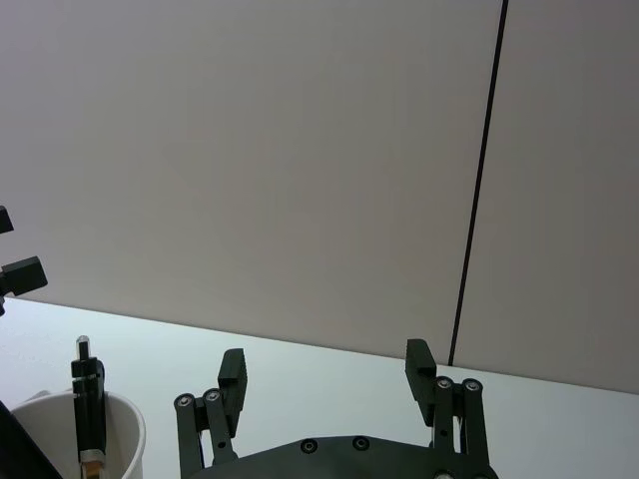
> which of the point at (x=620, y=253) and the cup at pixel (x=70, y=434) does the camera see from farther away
the point at (x=620, y=253)
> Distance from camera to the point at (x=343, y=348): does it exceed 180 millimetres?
yes
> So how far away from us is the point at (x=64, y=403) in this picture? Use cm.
roughly 20.0 centimetres
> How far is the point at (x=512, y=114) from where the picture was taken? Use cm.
roughly 32.2 centimetres
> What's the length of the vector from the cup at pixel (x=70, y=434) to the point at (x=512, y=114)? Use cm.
roughly 37.4 centimetres
